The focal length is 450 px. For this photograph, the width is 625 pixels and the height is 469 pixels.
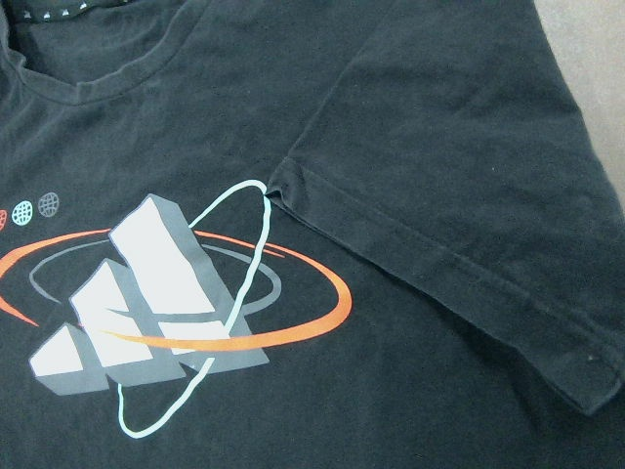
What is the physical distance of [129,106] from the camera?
0.980ft

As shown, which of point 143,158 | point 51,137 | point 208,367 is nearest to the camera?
point 208,367

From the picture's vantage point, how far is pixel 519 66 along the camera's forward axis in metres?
0.22

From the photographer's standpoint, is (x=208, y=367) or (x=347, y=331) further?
(x=208, y=367)

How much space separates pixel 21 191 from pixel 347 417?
0.27m

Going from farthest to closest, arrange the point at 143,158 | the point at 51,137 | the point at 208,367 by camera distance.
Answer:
the point at 51,137 → the point at 143,158 → the point at 208,367

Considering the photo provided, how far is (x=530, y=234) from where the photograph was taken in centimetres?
19.5

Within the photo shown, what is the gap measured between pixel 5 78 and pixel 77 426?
257 millimetres

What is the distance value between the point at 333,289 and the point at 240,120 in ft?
0.38

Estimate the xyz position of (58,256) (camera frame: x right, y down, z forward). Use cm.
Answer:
(-17.0, 1.6, 30.0)

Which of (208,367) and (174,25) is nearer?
(208,367)

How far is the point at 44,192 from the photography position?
31.2 centimetres

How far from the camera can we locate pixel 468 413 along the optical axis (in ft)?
0.68

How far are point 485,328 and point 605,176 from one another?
8.4 cm

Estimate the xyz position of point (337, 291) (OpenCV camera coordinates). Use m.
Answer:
(0.013, 0.031, 0.237)

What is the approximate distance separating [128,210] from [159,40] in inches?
4.60

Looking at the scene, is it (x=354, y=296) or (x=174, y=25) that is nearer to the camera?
(x=354, y=296)

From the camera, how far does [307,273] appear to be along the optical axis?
0.805 ft

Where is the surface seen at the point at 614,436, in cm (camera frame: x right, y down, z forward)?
(12.3, 8.3, 18.3)

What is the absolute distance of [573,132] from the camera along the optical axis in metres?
0.20

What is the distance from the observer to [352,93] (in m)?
0.25

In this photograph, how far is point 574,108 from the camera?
208 mm

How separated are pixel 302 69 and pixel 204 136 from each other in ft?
0.24
